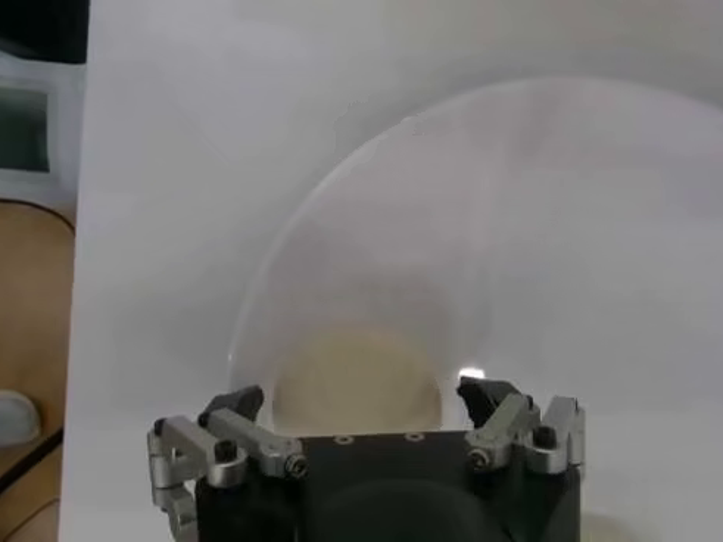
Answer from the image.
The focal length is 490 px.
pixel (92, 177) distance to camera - 22.0 cm.
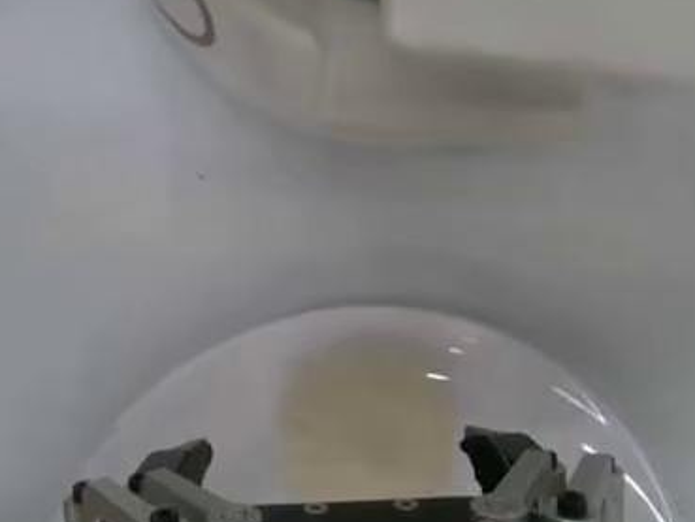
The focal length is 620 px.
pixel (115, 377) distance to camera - 27.2 cm.
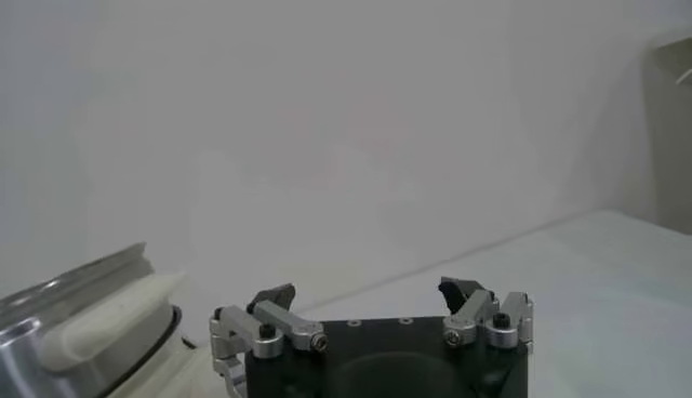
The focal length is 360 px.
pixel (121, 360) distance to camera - 24.5 cm.
